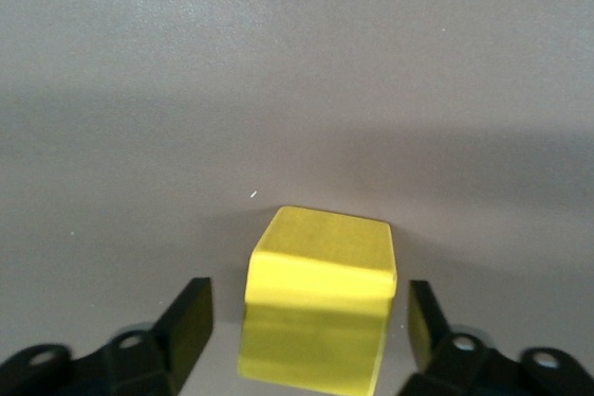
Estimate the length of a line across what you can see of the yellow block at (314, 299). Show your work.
Actual size ≈ 4.8 cm
Endpoints: (245, 287), (390, 313)
Size in pixels = sqrt((390 - 245)^2 + (313 - 287)^2) = 147 px
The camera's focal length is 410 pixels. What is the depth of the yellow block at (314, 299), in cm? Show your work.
Distance = focal length * actual size / size in pixels = 410 * 4.8 / 147 = 13.4 cm
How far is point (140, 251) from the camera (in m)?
0.189
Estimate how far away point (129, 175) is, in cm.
18.2
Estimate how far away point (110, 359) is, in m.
0.104
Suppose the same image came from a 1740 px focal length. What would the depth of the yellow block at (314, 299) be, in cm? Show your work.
Distance = focal length * actual size / size in pixels = 1740 * 4.8 / 147 = 56.8 cm
